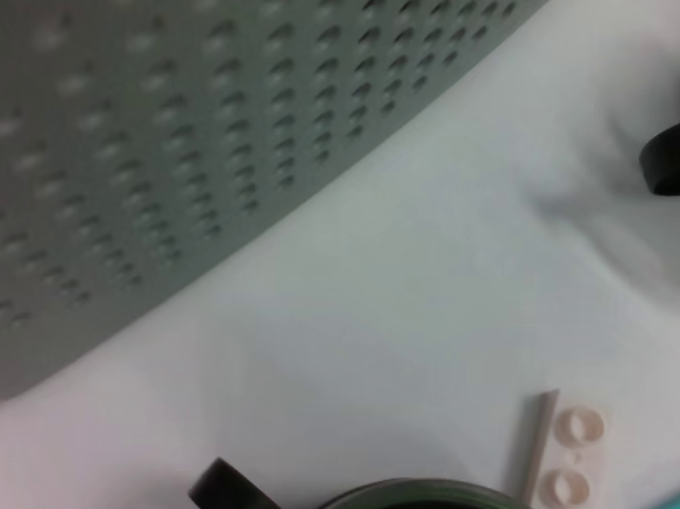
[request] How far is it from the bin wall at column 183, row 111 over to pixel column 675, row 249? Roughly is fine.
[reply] 6 inches
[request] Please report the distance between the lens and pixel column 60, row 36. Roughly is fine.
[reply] 4 inches
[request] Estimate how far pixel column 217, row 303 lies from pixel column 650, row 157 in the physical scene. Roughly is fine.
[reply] 5 inches
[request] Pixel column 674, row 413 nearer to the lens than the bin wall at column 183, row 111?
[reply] No
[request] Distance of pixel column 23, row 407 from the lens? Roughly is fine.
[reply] 8 inches
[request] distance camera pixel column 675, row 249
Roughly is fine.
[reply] 9 inches
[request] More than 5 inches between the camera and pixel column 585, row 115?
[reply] Yes
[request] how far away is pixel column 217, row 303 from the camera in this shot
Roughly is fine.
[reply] 9 inches
